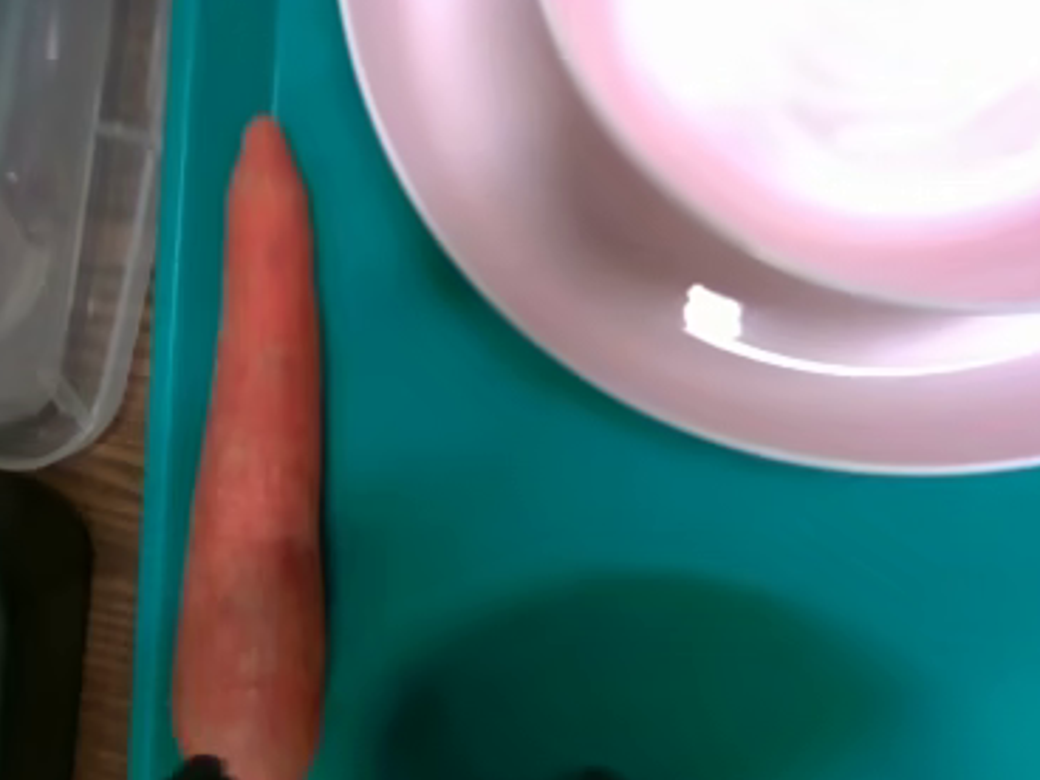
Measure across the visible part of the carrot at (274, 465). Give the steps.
Physical span ≈ 2.2 cm
Opposite edges: (202, 461), (320, 468)
Apparent span = sqrt((320 - 202)^2 + (468 - 461)^2) = 118 px
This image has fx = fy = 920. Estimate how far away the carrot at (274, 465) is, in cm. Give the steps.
Distance = focal length * physical span / apparent span = 920 * 2.2 / 118 = 17.2 cm
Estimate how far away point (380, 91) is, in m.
0.15
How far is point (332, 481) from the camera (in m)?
0.18
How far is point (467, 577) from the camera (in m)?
0.18
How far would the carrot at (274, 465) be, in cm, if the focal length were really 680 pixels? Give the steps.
Distance = focal length * physical span / apparent span = 680 * 2.2 / 118 = 12.7 cm
